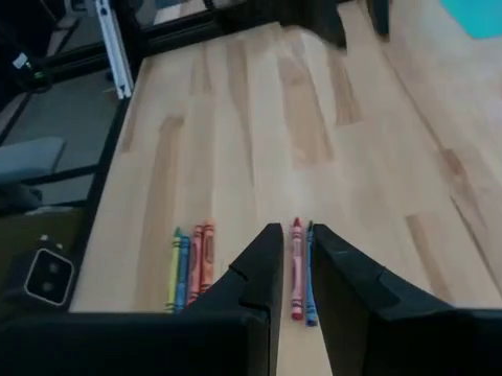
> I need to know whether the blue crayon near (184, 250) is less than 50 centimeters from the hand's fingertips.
yep
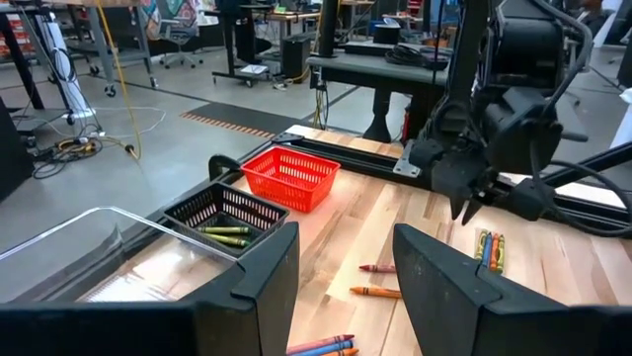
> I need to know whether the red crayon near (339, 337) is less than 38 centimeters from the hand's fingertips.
yep
